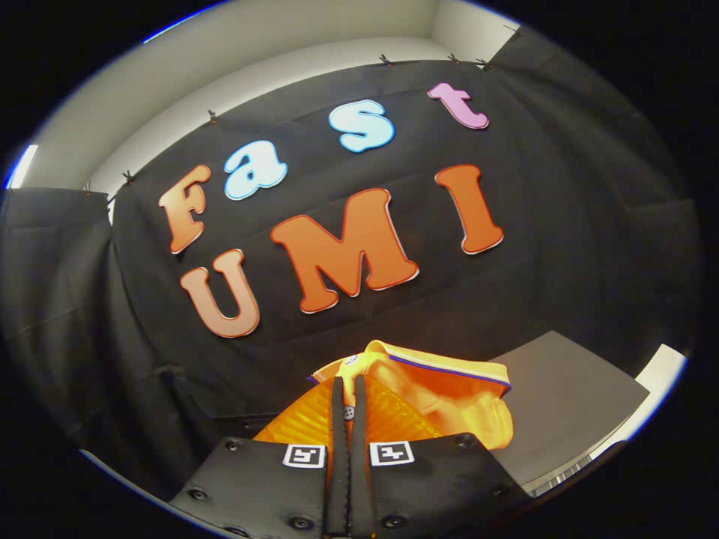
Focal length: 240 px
The camera sees the surface at (297, 381) at a depth of 72.1 centimeters.
The estimated distance from the surface at (392, 185) to the surface at (475, 284) is 44.0 centimeters.
The surface at (373, 264) sits 69.9 centimeters from the camera.
The actual distance between the surface at (373, 264) and the surface at (459, 192) is close to 39.0 centimeters.
The vector from the surface at (508, 183) to the surface at (297, 381) has a length of 109.1 centimeters.
The surface at (392, 185) is at a depth of 68.8 centimeters.
The surface at (508, 183) has a depth from the camera of 69.1 centimeters.
The camera sees the surface at (207, 224) at a depth of 69.0 centimeters.
